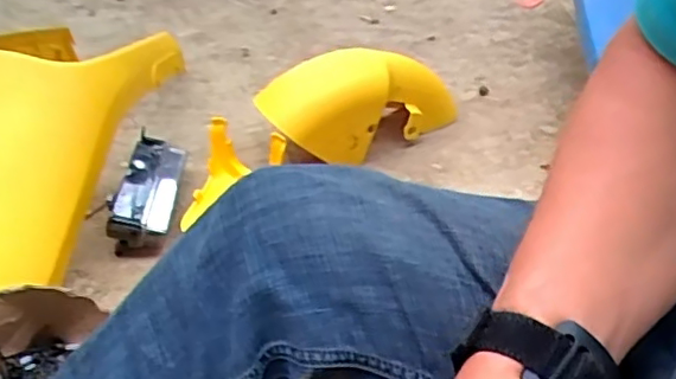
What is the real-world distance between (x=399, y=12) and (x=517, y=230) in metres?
1.19

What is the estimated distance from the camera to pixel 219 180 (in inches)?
37.76

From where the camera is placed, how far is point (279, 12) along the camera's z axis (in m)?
1.53

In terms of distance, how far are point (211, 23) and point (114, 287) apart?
77.7cm

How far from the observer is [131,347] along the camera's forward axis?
439mm

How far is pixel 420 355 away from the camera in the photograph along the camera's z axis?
0.36m

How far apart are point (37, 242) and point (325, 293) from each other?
2.102 ft

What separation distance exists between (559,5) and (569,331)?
131.3cm

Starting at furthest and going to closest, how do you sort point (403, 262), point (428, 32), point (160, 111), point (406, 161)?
point (428, 32), point (160, 111), point (406, 161), point (403, 262)

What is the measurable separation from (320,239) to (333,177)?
4.6 centimetres

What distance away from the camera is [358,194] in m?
0.39

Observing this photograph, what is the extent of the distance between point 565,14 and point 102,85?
945 mm

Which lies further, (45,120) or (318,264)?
(45,120)

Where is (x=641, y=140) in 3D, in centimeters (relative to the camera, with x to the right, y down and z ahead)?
(13.7, -2.2, 30.9)

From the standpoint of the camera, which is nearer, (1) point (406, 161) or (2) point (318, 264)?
(2) point (318, 264)

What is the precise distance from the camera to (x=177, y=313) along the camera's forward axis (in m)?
0.42

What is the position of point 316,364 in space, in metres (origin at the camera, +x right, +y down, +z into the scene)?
(-0.012, 0.097, 0.378)

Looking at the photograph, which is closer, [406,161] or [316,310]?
[316,310]

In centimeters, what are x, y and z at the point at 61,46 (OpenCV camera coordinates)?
(-50.5, -26.0, 124.2)

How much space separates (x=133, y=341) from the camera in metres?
0.44

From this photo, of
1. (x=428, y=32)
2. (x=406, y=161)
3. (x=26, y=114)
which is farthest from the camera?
(x=428, y=32)

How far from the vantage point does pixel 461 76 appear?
1224mm

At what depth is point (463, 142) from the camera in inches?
42.13
